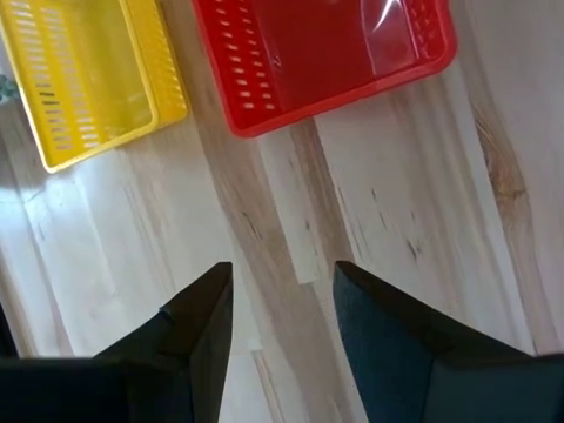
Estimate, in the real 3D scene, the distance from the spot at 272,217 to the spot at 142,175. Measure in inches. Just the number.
4.8
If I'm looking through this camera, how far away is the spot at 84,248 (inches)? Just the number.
13.9
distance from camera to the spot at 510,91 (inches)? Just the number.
8.6
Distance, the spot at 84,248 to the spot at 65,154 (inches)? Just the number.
4.3
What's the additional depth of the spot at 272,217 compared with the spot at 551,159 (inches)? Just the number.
2.5
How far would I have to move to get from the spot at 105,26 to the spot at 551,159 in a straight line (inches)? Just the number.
12.9
